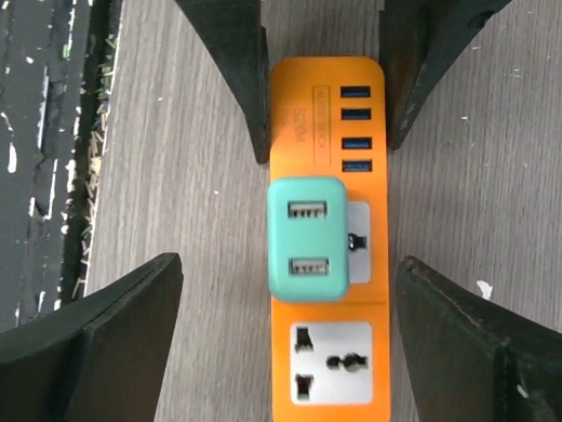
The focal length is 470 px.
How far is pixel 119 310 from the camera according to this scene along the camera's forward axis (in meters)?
0.100

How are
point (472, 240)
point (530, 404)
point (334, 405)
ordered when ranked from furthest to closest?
1. point (472, 240)
2. point (334, 405)
3. point (530, 404)

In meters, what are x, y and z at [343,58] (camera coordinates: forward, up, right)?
(0.193, 0.063, 0.026)

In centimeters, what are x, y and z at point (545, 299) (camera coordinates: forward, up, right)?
(21.9, -4.2, 12.6)

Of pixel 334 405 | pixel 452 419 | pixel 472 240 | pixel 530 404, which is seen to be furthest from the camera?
pixel 472 240

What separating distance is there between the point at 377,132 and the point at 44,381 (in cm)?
15.4

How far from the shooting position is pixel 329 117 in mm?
192

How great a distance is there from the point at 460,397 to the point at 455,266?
5.55 inches

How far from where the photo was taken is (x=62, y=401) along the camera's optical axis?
0.251 ft

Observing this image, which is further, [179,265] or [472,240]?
[472,240]

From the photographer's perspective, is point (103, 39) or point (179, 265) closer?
point (179, 265)

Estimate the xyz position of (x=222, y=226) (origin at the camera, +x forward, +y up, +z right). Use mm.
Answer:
(226, -7, -28)

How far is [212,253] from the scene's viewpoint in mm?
225

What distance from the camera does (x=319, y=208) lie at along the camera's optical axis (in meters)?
0.148

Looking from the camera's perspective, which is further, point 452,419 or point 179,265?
point 179,265

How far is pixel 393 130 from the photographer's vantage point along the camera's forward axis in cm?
19.7

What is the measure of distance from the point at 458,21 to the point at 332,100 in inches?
2.56

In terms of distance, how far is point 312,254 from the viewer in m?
0.147

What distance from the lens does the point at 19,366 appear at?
66 mm

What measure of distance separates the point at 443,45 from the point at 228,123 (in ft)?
0.362

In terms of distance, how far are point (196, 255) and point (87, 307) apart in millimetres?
126

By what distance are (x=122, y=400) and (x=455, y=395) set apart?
7.0 centimetres

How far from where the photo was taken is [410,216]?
0.222 meters
